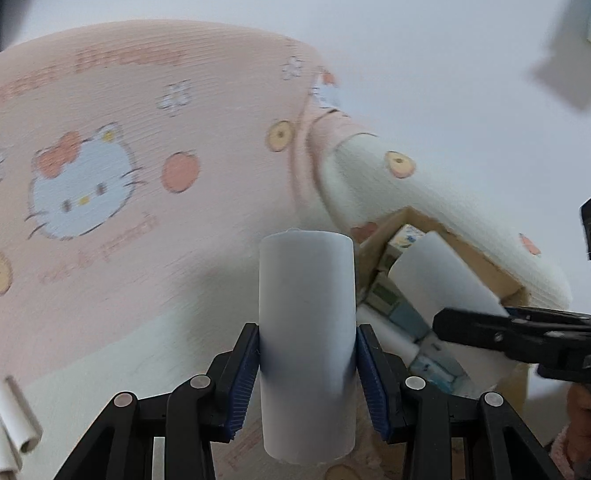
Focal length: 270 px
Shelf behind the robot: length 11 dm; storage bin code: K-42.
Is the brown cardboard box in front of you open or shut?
The cardboard box is open.
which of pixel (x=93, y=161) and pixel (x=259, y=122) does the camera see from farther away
pixel (x=259, y=122)
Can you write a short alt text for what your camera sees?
A black robot gripper holds a white roll above a pink cartoon-cat blanket, while another gripper holds a white roll by an open cardboard box.
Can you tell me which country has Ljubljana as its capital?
Slovenia
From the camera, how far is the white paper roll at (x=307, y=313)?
roughly 10 cm
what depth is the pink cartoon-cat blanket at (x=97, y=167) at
roughly 33 cm
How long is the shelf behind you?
The shelf behind me is 11 dm long.
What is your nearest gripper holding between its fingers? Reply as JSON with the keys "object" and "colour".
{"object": "roll", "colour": "white"}
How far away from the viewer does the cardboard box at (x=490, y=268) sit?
roughly 34 cm
